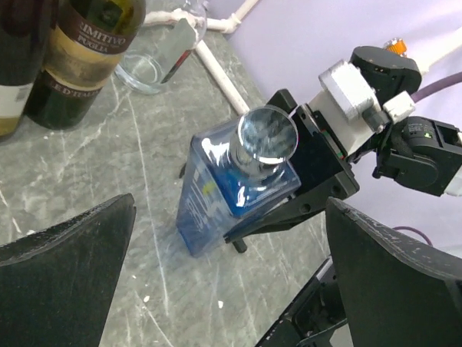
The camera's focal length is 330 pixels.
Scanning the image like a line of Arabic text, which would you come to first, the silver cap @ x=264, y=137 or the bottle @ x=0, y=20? The silver cap
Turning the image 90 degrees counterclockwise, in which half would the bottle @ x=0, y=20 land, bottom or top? Bottom
